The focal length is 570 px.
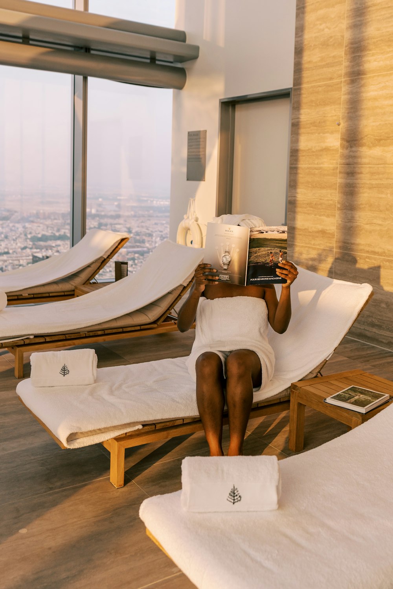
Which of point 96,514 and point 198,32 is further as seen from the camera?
point 198,32

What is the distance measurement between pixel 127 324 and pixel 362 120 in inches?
99.2

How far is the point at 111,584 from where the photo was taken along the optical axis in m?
1.76

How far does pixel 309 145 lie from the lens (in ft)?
16.9

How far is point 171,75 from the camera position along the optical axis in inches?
271

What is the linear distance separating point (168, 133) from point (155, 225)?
1.19 meters

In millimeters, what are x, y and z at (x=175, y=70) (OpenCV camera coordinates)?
(-258, -2704, 6934)

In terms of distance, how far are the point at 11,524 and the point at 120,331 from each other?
6.53 ft

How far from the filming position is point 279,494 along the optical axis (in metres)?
1.64

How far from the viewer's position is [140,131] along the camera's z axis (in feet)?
23.5

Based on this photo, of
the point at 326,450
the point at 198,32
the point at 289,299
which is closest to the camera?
the point at 326,450

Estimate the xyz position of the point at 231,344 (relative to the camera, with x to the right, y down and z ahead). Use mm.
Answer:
(158, 227, 2609)

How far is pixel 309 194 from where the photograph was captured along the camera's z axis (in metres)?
5.19

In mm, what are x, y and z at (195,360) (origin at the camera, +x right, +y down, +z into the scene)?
(-6, 311, 2697)

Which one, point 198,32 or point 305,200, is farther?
point 198,32

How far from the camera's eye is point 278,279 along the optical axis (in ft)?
8.44

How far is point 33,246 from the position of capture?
6.54 m

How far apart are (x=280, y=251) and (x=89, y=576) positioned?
1502 mm

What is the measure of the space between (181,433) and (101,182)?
5.01 m

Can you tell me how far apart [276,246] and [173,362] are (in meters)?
0.90

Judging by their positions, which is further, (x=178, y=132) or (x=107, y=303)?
(x=178, y=132)

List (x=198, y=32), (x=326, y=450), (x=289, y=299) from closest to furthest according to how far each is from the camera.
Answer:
1. (x=326, y=450)
2. (x=289, y=299)
3. (x=198, y=32)

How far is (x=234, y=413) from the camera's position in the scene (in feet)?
7.81
